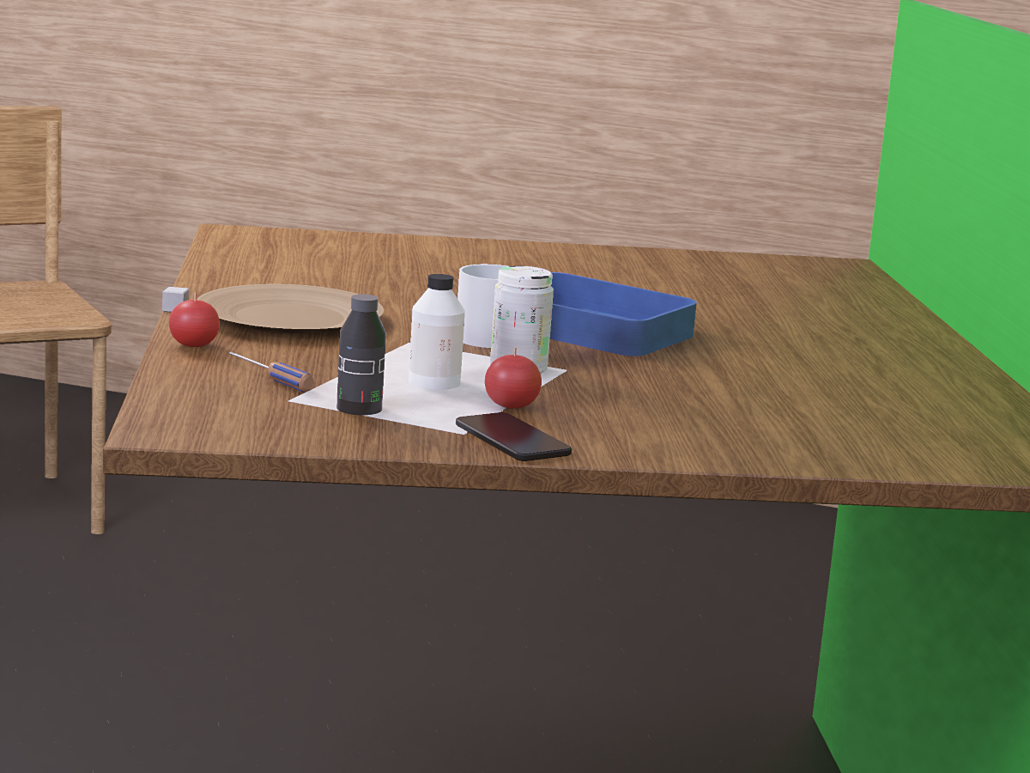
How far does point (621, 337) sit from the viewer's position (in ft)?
8.06

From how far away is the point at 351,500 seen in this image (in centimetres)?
437.2

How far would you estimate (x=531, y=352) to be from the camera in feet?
7.59

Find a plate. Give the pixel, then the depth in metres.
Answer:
[283, 307], 2.567 metres

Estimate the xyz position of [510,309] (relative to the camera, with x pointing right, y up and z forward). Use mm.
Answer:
(-6, 93, 2301)

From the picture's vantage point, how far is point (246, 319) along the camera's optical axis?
2.49 m

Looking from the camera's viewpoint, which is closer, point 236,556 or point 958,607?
point 958,607

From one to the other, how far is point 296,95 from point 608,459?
2872mm

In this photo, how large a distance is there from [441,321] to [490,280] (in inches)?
8.65

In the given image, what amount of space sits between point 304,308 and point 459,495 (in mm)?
1933

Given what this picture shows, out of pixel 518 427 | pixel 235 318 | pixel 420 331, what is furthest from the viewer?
pixel 235 318

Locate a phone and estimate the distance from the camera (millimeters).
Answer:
[513,436], 2058 millimeters

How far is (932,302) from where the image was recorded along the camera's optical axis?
9.317ft

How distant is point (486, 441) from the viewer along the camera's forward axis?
2055 millimetres

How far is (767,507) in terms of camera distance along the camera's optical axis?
453.1 centimetres

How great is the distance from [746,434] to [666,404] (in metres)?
0.13

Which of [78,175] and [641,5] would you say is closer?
[641,5]

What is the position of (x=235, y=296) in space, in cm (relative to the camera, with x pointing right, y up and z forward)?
(-37.7, 12.1, 257.1)

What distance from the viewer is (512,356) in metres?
2.18
